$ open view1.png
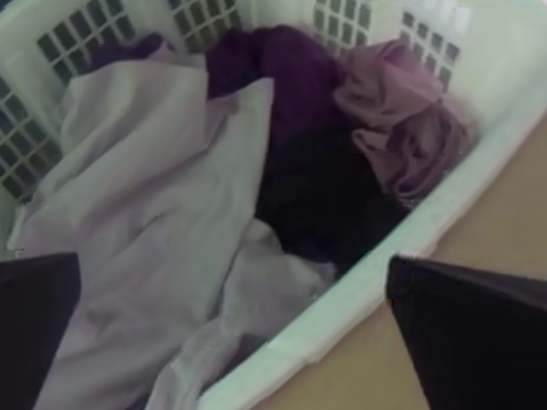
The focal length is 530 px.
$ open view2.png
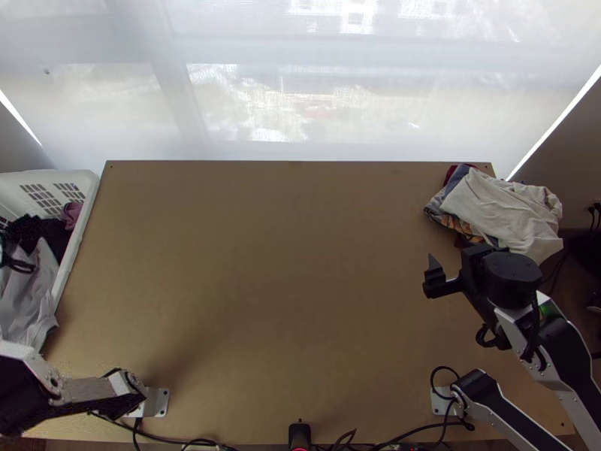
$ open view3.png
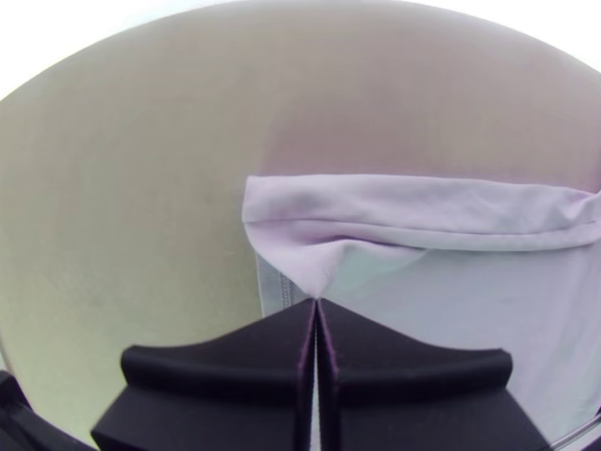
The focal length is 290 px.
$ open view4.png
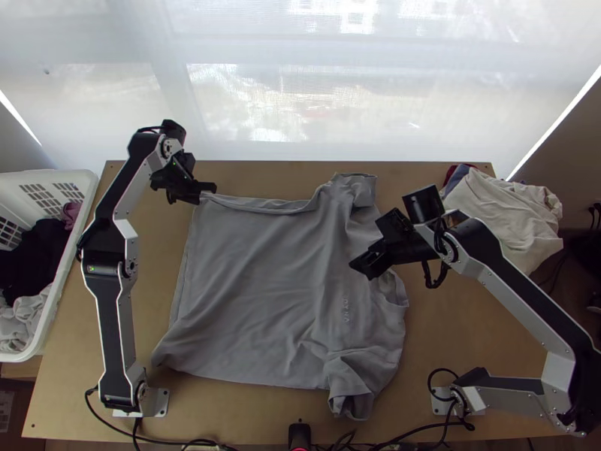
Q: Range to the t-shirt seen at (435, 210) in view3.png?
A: 14.4 cm.
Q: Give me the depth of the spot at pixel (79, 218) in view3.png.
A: 15.3 cm.
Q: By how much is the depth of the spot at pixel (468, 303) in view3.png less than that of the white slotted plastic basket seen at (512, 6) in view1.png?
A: 21.4 cm.
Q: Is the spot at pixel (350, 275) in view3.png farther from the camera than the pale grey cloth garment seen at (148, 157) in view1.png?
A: No.
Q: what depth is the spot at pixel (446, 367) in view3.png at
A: 4.1 cm.
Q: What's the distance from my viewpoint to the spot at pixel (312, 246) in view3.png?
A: 13.7 cm.
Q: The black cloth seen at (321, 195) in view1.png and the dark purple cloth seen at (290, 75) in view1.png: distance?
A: 14.8 cm.
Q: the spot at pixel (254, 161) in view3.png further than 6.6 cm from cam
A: Yes.
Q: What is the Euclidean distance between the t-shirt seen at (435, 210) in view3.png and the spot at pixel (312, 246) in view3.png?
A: 7.1 cm.
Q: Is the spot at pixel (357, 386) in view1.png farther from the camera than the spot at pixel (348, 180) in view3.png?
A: Yes.
